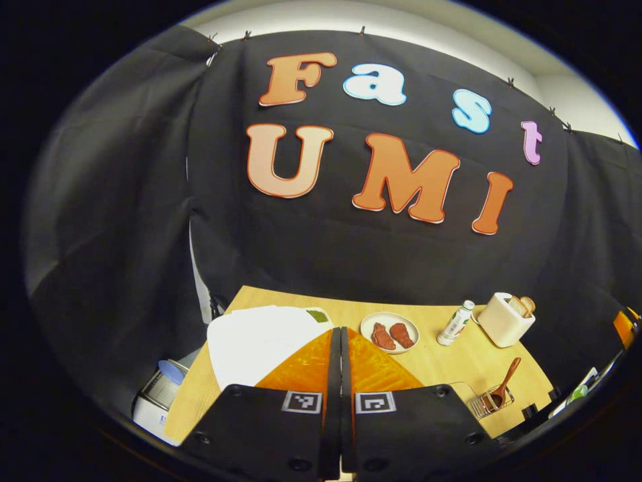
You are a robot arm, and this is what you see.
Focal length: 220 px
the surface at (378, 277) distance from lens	0.849 m.
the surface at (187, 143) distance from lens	0.671 m.
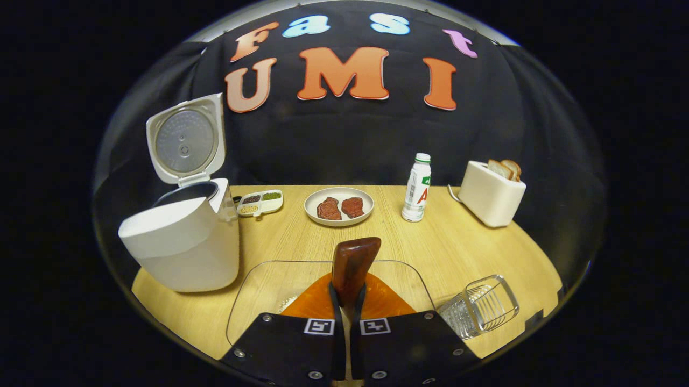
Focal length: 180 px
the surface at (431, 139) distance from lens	0.630 m.
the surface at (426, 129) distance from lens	0.611 m.
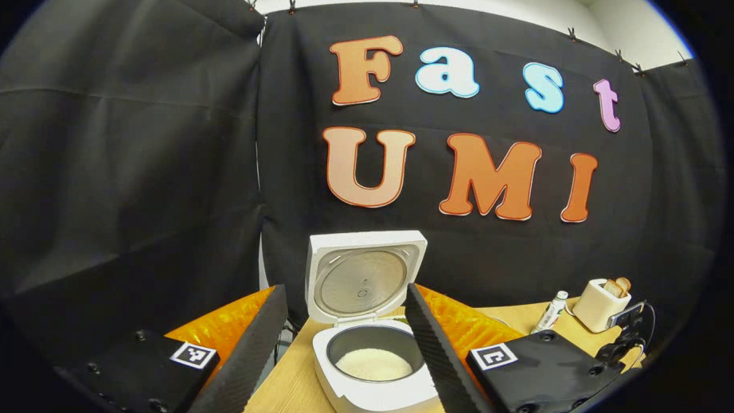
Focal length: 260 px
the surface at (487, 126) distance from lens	0.789 m.
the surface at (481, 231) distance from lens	0.863 m.
